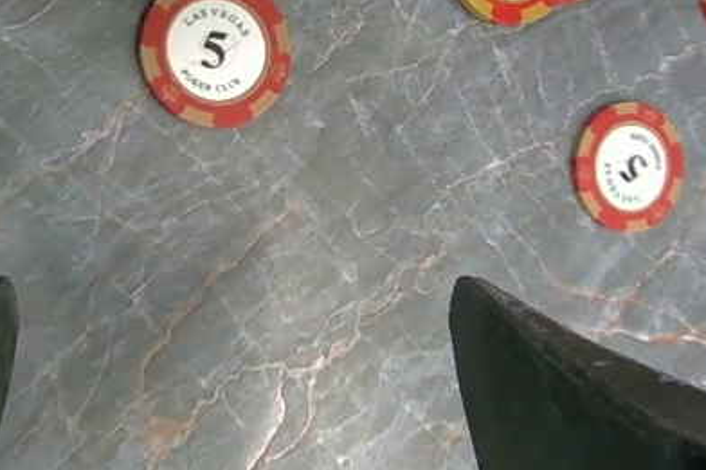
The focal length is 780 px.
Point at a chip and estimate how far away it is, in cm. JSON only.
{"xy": [217, 45], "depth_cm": 20.0}
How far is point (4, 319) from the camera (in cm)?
14.1
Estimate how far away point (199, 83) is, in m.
0.199
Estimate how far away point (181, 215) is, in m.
0.201
